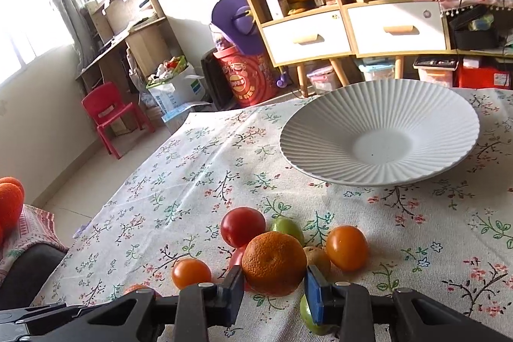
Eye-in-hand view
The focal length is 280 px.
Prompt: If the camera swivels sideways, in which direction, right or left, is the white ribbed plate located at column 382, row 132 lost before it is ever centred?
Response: Left

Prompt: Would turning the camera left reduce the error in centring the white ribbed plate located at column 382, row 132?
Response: No

